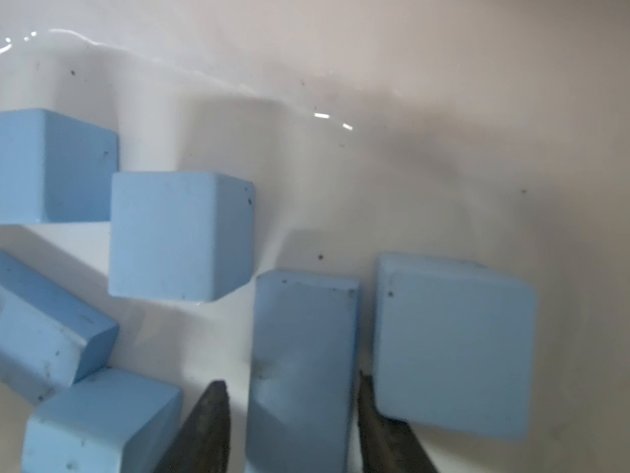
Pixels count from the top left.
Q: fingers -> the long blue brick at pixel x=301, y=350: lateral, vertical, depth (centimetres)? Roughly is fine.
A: 0 cm to the right, then 1 cm up, then 1 cm forward
